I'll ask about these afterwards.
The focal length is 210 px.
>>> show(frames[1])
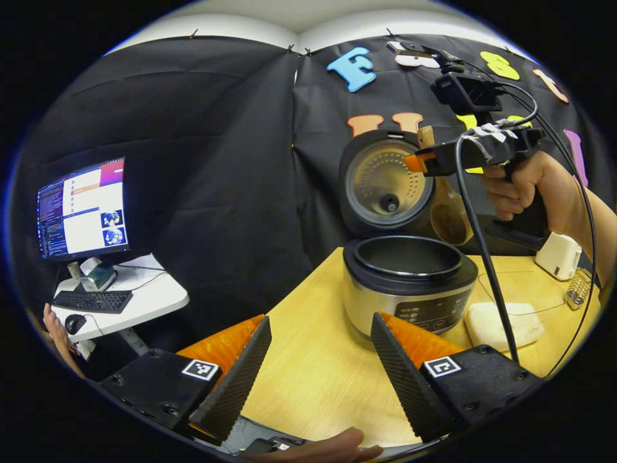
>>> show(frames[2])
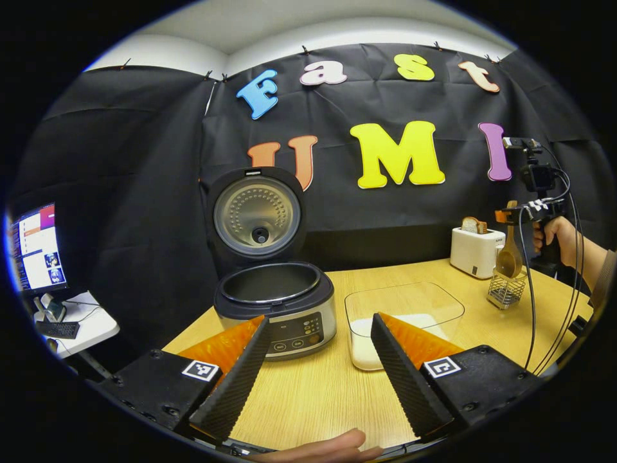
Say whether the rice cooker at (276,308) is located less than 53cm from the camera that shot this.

Yes

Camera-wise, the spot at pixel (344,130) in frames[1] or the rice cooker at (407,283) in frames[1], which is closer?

The rice cooker at (407,283) in frames[1].

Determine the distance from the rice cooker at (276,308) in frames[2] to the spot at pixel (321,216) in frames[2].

54.0cm or so.

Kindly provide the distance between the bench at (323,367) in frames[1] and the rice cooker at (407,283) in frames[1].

They're about 19.1cm apart.

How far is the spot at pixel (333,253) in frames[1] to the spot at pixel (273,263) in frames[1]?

Around 30.1cm, point to point.

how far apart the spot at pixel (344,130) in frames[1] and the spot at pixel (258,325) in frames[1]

90.4cm

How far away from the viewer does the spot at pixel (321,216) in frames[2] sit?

The spot at pixel (321,216) in frames[2] sits about 77.1cm away.

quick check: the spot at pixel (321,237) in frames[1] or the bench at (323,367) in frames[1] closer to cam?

The bench at (323,367) in frames[1] is nearer the lens.

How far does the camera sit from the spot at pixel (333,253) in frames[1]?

Roughly 78.8cm.

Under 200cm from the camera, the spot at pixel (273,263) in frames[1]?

Yes

